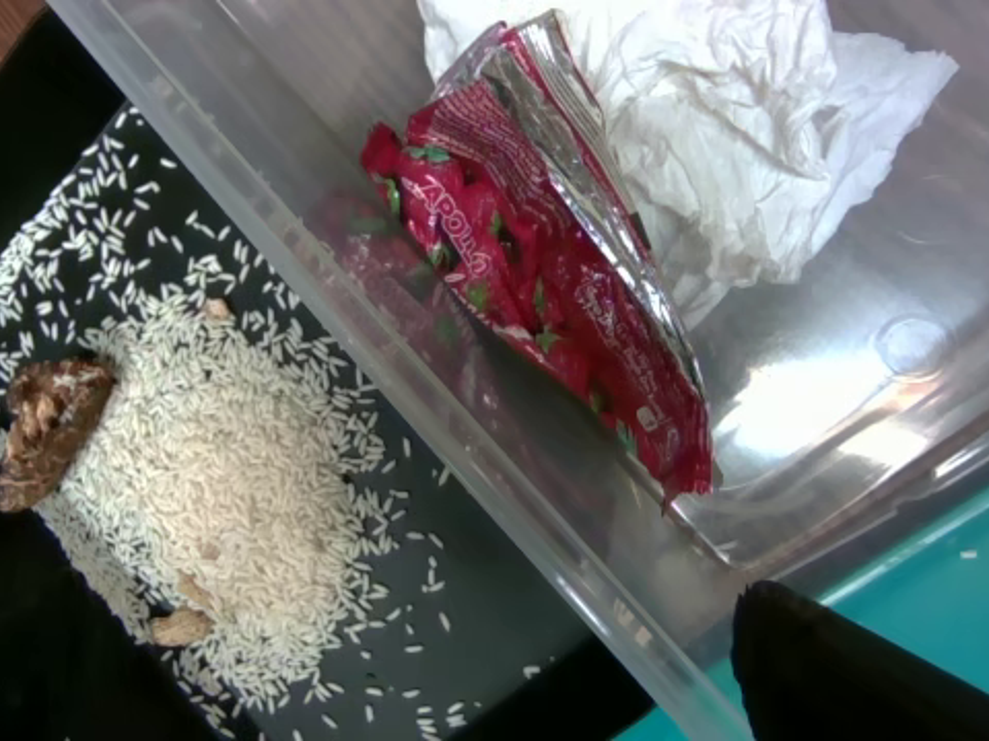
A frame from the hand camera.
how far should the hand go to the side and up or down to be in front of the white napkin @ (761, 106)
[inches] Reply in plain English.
3.3 inches to the right and 2.3 inches up in the gripper's frame.
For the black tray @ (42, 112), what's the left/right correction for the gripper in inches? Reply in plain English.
Looks like 5.1 inches to the left.
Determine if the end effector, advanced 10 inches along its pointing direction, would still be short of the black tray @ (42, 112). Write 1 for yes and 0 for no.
0
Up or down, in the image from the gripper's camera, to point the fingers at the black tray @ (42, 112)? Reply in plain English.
Up from the camera's view.
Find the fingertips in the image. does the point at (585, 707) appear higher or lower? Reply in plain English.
In the image, the point at (585, 707) appears lower than the fingertips.
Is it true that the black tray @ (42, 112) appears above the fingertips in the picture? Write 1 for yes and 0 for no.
1.
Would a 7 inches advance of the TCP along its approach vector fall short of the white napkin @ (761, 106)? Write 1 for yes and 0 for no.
0
